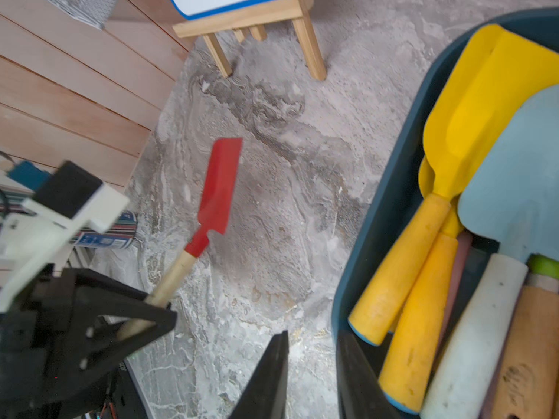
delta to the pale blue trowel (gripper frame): Right 5.2 inches, up 1.0 inches, forward 2.8 inches.
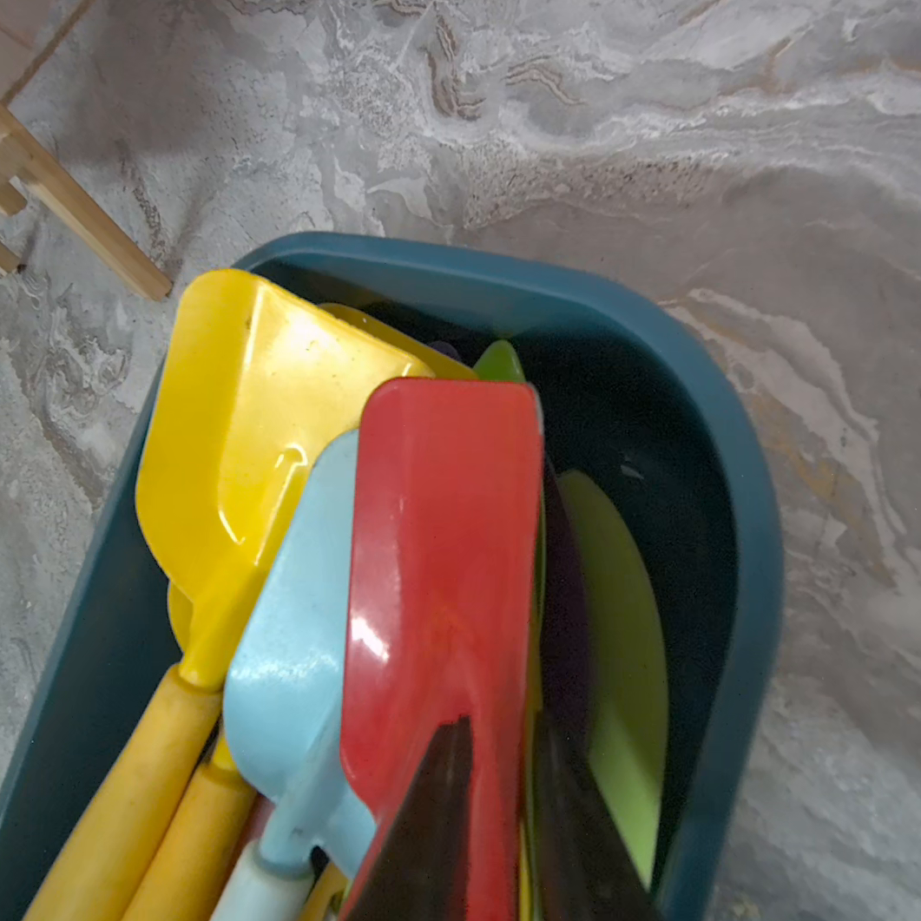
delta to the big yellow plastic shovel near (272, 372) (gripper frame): Left 2.4 inches, up 1.3 inches, forward 2.9 inches.
